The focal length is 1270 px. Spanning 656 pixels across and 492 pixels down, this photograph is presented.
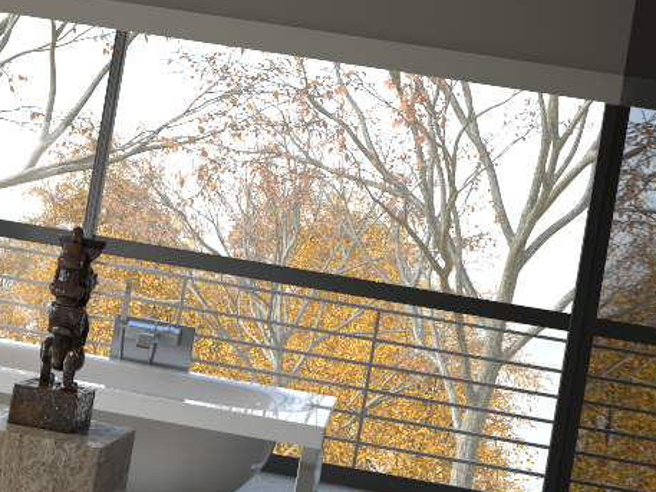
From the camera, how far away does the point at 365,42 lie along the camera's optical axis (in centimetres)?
667

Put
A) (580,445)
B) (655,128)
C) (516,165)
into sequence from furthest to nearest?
1. (516,165)
2. (580,445)
3. (655,128)

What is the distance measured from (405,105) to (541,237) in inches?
189

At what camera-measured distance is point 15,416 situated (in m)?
2.31

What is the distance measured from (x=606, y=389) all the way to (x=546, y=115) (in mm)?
14564

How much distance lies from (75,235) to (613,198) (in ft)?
14.5

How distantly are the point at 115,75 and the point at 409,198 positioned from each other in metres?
13.4

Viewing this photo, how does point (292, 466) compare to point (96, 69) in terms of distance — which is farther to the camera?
point (96, 69)

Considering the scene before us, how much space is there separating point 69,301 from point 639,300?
3451 millimetres

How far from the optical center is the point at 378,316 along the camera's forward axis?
395 inches

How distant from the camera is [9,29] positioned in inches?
752

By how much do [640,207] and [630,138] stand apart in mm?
632

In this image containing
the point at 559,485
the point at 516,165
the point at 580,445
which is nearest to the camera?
the point at 580,445

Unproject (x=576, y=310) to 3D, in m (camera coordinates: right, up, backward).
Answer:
(1.27, -0.33, -6.61)

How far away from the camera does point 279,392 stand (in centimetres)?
586

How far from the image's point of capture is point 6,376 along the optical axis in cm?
481

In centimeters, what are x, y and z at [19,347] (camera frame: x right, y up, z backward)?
(-146, -48, -597)

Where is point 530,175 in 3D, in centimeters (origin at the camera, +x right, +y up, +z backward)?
(136, 48, -868)

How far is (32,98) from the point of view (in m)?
8.78

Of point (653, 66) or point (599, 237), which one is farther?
point (599, 237)

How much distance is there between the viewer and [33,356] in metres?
5.95

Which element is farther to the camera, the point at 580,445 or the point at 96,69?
the point at 96,69

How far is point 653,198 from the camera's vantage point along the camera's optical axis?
5.35 metres
